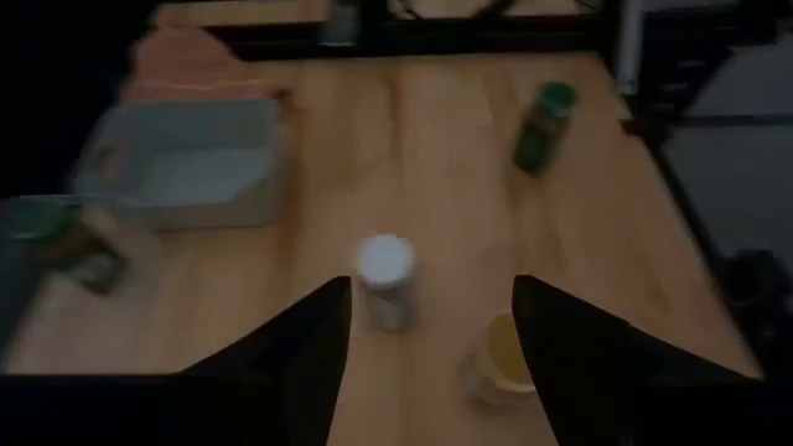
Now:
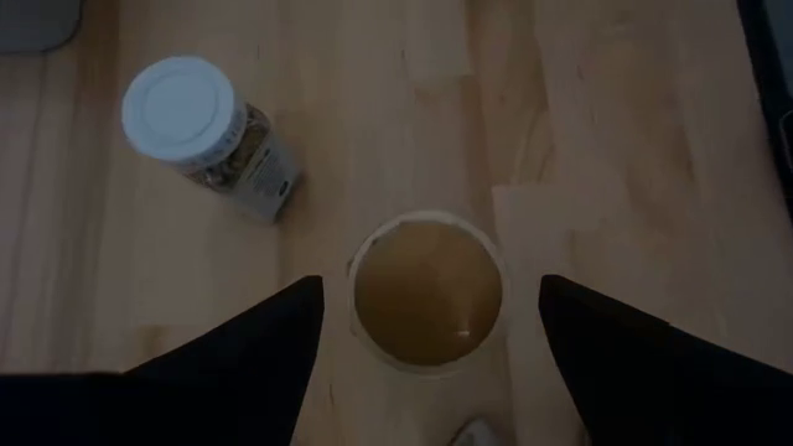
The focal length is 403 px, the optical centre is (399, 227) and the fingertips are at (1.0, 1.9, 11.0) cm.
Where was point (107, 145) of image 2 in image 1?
[291, 281]
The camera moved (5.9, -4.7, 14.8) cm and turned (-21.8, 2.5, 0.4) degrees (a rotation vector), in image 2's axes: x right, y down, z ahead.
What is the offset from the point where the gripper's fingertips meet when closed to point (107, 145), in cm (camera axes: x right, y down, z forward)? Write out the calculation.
Match in image 1: (291, 281)
Lens distortion: small
With the camera's turn undone = (291, 281) rotated by (21.8, -2.5, -0.4) degrees = (269, 126)
Disparity in x = 269 - 107 = 162 px
Pixels from centre = 269 - 399 = -130 px
Depth = (focal length * move right - pixels from centre * move ahead) / disparity = (403 * 5.9 - (-130) * 14.8) / 162 = (2377.7 - (-1924)) / 162 = 4301.7 / 162 = 26.6 cm
Right of the camera ~ -19.6 cm
Down from the camera ~ -5.4 cm
From the fingertips = (right, down, depth) - fingertips = (-19.6, -5.4, 26.6) - (1.0, 1.9, 11.0) = (-20.6, -7.3, 15.6) cm
If I closed now, would that point be between the fingertips? no
